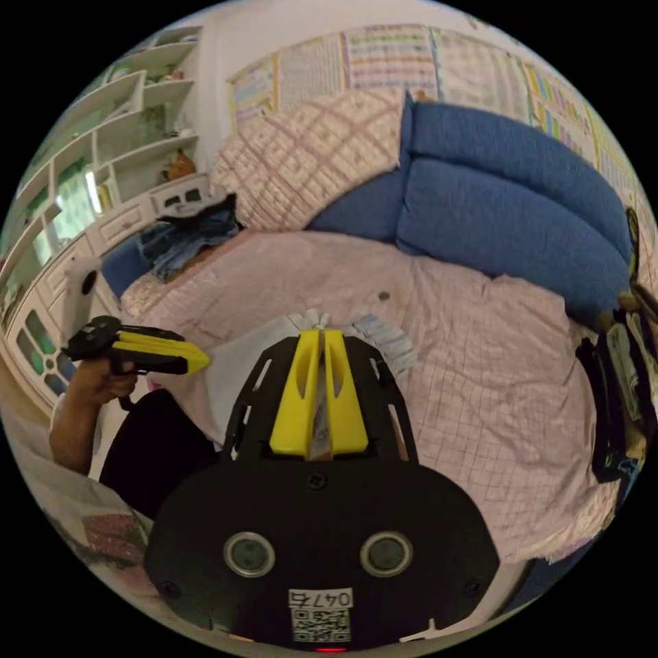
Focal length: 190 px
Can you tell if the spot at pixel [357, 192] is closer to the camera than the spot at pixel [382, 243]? Yes
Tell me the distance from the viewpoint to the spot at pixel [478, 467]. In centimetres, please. 26.3
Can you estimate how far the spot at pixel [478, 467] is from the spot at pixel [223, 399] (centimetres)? 58.3
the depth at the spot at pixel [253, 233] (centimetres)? 109.7
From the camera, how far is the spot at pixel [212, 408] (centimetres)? 40.2
